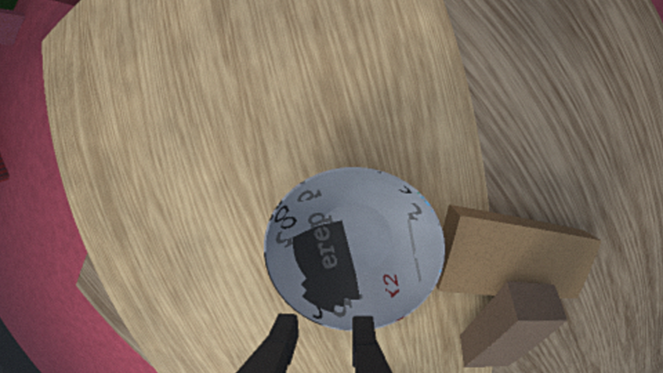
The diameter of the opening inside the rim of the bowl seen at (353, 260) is 10.5cm.
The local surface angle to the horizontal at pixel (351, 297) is 45°.
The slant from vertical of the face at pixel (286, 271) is 40°.
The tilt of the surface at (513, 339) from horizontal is 24°.
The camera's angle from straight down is 13°.
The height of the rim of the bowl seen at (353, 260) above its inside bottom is 3.0cm.
